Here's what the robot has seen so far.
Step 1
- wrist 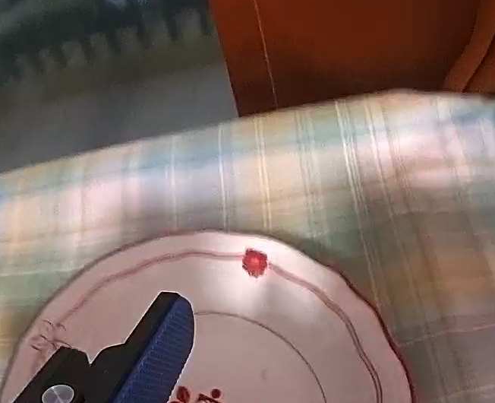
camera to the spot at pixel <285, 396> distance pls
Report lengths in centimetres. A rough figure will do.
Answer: 19 cm.
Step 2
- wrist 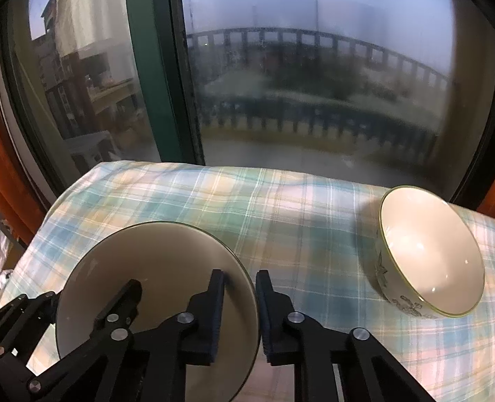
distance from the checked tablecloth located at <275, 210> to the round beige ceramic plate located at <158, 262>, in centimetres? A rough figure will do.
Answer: 14 cm.
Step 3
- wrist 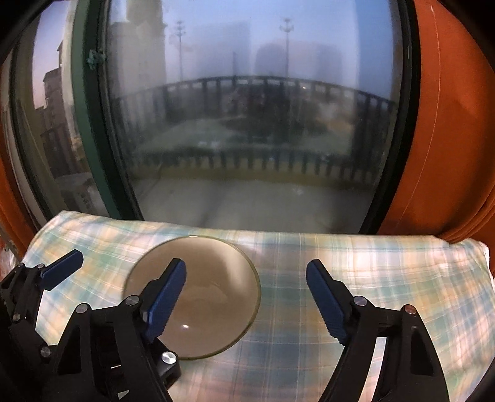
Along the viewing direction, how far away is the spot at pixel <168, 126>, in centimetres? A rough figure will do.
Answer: 40 cm.
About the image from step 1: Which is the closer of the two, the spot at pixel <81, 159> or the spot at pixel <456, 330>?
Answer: The spot at pixel <456, 330>.
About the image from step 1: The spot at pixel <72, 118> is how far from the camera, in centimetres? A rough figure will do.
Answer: 57 cm.
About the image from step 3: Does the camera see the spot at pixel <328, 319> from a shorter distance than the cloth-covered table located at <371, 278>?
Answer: Yes.
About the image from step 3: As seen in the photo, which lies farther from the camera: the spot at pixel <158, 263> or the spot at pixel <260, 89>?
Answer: The spot at pixel <260, 89>.
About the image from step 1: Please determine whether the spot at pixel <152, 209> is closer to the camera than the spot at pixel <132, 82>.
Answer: Yes.
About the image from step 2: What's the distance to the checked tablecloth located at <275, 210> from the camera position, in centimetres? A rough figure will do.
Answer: 23 cm.
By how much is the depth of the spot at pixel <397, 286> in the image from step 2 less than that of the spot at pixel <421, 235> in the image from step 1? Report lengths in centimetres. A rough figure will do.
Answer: 12 cm.
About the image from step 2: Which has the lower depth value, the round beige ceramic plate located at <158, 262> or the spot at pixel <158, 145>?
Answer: The round beige ceramic plate located at <158, 262>.
